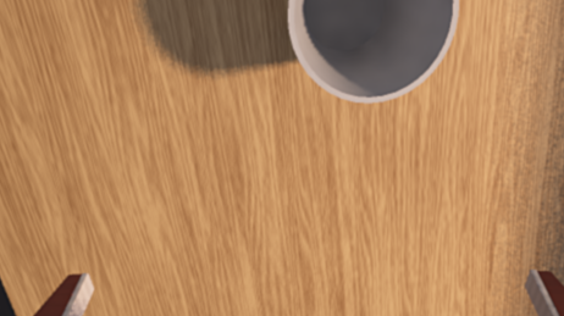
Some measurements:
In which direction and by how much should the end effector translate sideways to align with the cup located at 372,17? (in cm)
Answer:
Right 4.6 centimetres.
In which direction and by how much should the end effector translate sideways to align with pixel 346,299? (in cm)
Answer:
Right 3.8 centimetres.
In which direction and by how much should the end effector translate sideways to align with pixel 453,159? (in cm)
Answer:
Right 11.7 centimetres.
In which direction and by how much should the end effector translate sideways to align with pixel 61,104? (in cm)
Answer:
Left 17.1 centimetres.
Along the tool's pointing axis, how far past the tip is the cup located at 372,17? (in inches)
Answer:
Approximately 11.0 inches.
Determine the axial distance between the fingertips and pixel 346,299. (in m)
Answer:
Approximately 0.230 metres.
